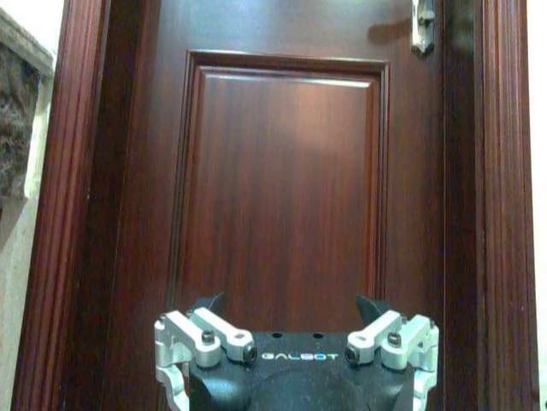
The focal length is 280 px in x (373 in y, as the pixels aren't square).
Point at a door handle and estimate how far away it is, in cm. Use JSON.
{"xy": [419, 42], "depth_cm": 59.0}
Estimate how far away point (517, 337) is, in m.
0.420
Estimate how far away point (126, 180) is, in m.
0.586
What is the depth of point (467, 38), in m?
0.516
